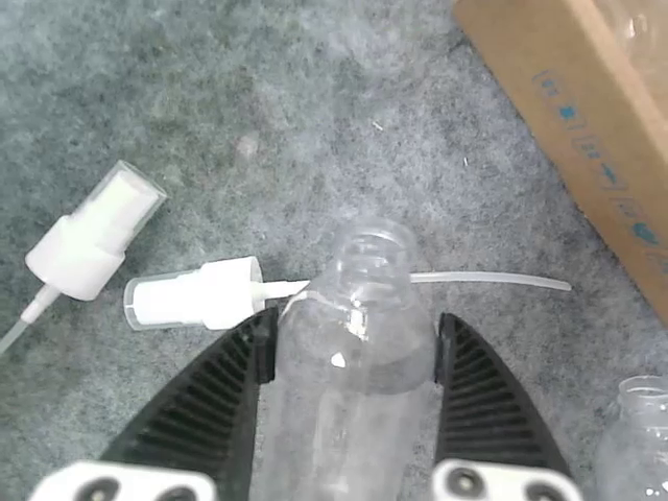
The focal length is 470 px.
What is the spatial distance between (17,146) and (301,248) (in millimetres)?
97

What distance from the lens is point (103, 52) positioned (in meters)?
0.153

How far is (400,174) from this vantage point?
164 mm

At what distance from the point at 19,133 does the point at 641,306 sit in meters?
0.224

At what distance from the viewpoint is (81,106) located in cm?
15.3

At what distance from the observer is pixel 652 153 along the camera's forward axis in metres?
0.120

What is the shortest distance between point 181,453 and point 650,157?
0.128 meters

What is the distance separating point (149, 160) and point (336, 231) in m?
0.066

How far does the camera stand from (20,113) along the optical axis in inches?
5.97

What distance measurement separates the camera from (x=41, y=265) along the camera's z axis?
138 mm

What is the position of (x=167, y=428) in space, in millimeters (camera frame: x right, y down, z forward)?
(-32, 32, 86)

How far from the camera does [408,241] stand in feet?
0.541

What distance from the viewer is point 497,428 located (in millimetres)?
90

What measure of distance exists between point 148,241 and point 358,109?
0.084 meters

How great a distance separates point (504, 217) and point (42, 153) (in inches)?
6.20

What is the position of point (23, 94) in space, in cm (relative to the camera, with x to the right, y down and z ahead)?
(-10.3, -5.1, 15.1)

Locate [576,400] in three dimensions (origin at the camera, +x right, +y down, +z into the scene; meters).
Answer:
(0.086, 0.055, 0.175)

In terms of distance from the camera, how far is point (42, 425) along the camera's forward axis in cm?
16.1
